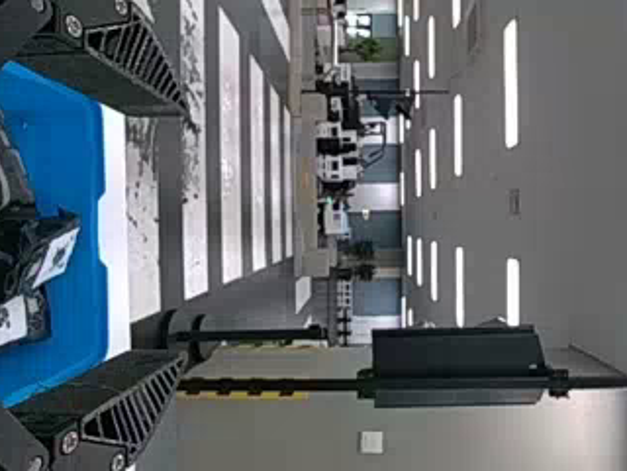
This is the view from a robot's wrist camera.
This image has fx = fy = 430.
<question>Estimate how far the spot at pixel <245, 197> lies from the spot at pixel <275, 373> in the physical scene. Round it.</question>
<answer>2.0 metres</answer>
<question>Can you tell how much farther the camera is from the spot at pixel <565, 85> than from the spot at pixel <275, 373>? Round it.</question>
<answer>0.5 metres</answer>
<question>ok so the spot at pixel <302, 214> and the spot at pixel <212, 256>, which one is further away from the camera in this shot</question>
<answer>The spot at pixel <302, 214></answer>
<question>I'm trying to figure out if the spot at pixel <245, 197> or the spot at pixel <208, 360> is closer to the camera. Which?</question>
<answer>The spot at pixel <208, 360></answer>
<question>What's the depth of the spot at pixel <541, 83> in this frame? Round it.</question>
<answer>3.7 metres</answer>
